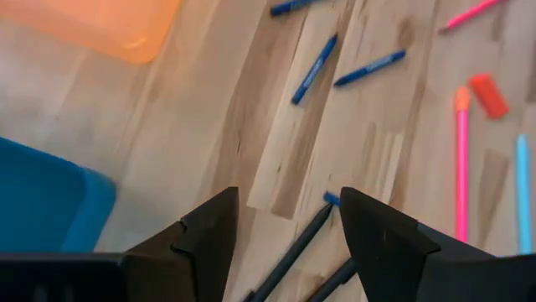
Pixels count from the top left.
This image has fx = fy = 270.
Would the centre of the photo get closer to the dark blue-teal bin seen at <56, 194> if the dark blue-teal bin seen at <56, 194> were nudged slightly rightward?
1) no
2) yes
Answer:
2)
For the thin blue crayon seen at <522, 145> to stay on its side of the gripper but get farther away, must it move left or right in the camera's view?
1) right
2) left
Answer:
1)
